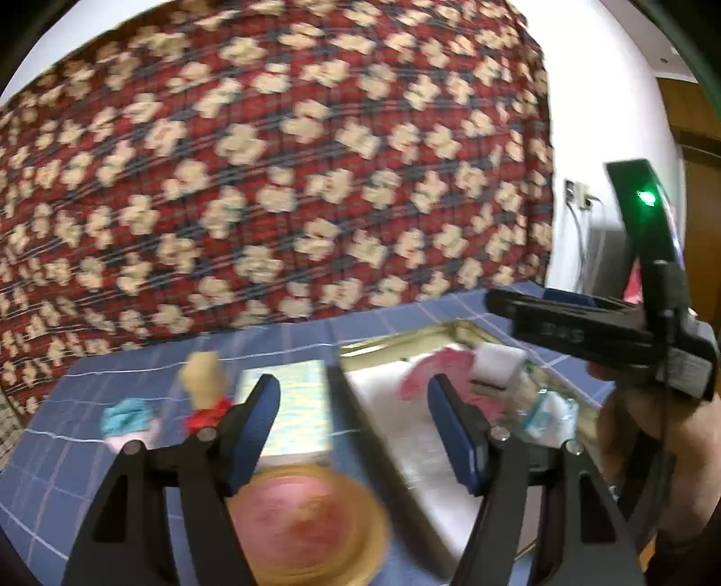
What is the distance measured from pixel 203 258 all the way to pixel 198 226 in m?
0.06

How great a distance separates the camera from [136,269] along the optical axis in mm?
372

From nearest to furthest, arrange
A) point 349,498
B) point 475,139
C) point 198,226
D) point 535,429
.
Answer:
point 349,498, point 535,429, point 198,226, point 475,139

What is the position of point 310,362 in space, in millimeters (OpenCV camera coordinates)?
(-47, 60, 299)

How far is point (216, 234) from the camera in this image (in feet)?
1.31

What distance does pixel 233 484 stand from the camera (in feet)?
0.21

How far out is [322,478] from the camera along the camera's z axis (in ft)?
0.55

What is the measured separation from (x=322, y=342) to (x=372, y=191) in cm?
27.5

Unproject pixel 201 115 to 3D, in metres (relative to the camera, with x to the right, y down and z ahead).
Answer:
(-0.243, -0.310, 0.312)

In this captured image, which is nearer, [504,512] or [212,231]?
[504,512]

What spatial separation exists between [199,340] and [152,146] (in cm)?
36.4

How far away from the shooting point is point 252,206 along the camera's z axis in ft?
1.31

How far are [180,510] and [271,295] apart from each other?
0.38 m

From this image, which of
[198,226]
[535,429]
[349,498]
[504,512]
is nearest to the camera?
[504,512]

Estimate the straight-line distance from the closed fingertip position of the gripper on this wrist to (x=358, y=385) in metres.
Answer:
0.20

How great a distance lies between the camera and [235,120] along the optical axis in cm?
33.0

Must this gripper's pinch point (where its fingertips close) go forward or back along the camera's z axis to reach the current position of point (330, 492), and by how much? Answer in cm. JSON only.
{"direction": "forward", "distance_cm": 2.6}

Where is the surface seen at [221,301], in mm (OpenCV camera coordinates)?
(-233, -12, 452)

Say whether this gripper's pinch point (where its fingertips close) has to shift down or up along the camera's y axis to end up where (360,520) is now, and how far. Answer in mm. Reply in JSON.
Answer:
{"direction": "down", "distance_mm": 100}

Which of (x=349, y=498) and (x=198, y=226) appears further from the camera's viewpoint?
(x=198, y=226)

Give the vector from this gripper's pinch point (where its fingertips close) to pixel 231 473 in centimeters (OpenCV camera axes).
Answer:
(-3.6, 1.4, -6.5)

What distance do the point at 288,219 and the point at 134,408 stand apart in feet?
1.18

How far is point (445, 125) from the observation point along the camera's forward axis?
1.445 ft

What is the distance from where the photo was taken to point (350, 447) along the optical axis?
25.1 cm

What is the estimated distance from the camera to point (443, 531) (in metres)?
0.12

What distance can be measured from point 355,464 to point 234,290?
13.93 inches

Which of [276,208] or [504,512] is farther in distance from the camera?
[276,208]
